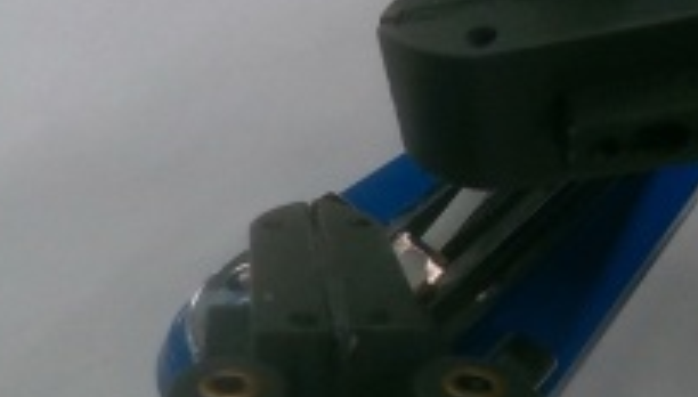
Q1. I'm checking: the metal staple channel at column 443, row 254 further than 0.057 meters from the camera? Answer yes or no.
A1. Yes

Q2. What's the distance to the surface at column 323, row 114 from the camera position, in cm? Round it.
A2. It's about 19 centimeters away.

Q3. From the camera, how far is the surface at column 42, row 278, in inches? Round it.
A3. Approximately 6 inches.

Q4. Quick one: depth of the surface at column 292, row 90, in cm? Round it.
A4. The camera is 19 centimeters from the surface at column 292, row 90.

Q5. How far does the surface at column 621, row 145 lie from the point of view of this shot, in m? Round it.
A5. About 0.08 meters from the camera.

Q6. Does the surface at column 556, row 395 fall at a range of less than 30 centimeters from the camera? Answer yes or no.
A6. Yes

